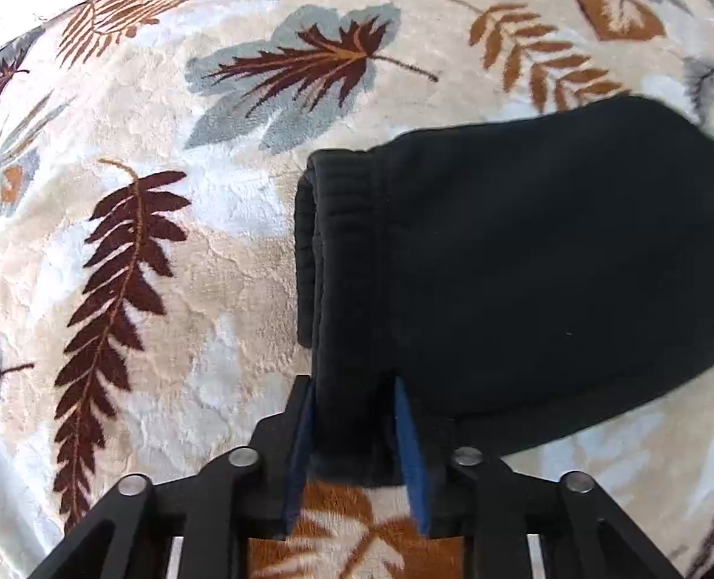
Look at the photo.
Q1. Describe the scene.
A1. A dark folded garment with a ribbed edge lies on a cream cloth printed with brown, rust and grey-blue leaves. Two black gripper fingers with blue inner faces reach in from the bottom, around the near part of the garment.

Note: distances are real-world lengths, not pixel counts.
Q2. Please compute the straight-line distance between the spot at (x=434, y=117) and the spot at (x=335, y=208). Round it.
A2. Around 0.10 m, point to point.

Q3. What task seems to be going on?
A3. The gripper seems to be grasping or folding a piece of clothing.

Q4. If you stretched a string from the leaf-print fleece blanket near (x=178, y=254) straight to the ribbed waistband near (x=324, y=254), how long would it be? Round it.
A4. Roughly 0.08 m.

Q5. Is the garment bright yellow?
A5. No, it's black.

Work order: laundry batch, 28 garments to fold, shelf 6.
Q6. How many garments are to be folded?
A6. The work order lists 28 garments to fold.

